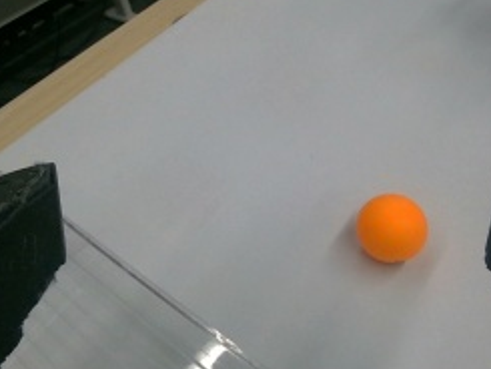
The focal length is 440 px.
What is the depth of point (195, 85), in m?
0.422
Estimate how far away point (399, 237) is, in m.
0.242
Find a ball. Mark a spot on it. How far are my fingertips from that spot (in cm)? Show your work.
Where the fingertips would meet: pixel (273, 179), depth ≈ 11.4 cm
Ball: pixel (391, 229), depth ≈ 24.3 cm
Ahead = object depth - fingertip depth = 24.3 - 11.4 = 12.9 cm
Right of the fingertips ≈ 7.7 cm
Down from the fingertips ≈ 3.7 cm
Straight-line distance = sqrt(ahead^2 + right^2 + down^2) = sqrt(12.9^2 + 7.7^2 + 3.7^2) = 15.5 cm
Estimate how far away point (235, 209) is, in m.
0.313
